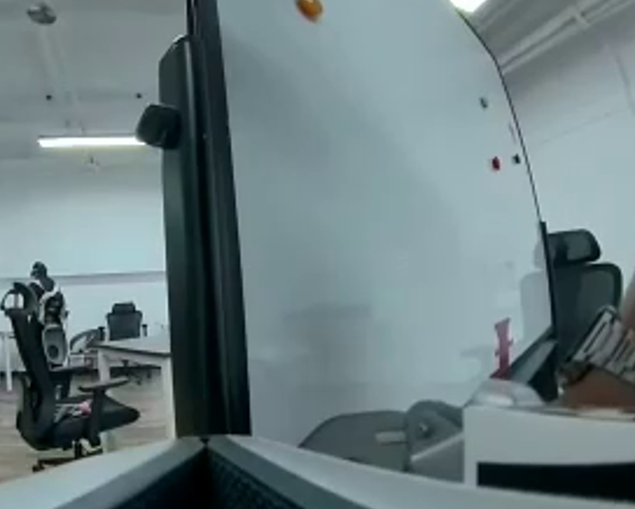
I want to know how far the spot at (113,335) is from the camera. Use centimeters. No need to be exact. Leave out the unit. 365
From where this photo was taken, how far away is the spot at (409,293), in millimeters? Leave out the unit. 360
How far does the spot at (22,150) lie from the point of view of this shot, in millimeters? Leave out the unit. 3219
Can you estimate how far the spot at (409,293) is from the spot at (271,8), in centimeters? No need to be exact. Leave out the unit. 29
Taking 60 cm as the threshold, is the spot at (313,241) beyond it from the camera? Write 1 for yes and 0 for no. 0
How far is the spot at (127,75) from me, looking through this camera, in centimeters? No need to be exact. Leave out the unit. 285
